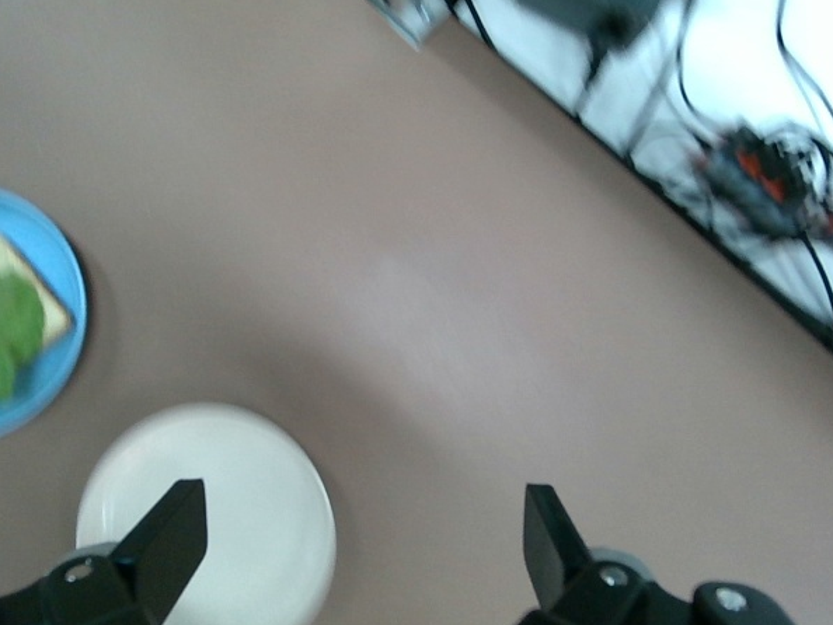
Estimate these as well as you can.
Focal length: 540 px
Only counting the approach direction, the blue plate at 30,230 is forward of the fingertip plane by 29.1 centimetres.
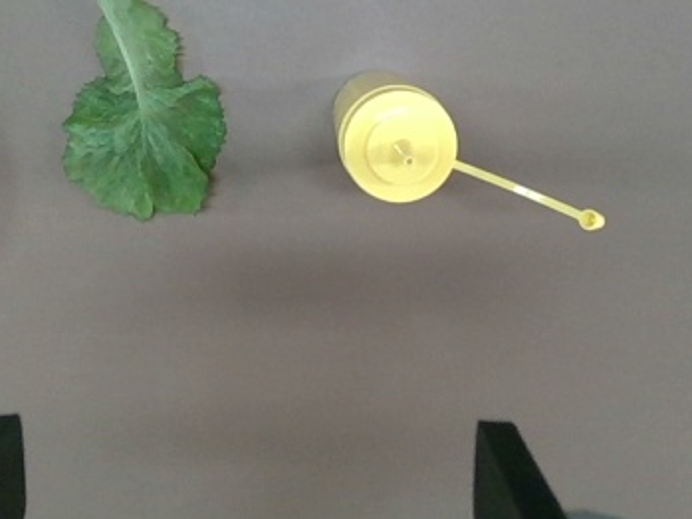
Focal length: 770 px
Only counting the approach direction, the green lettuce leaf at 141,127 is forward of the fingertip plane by 40.5 centimetres.
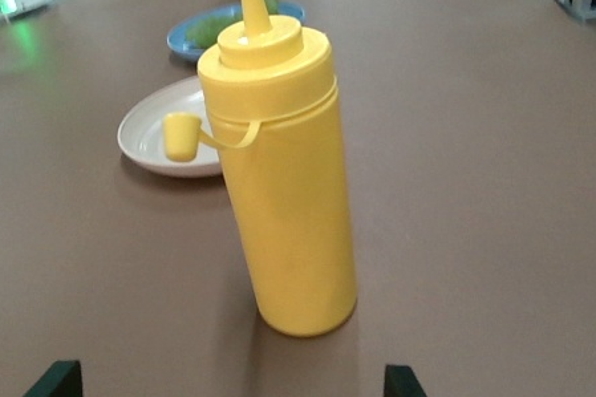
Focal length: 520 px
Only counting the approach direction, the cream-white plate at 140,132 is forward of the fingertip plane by 37.4 centimetres.
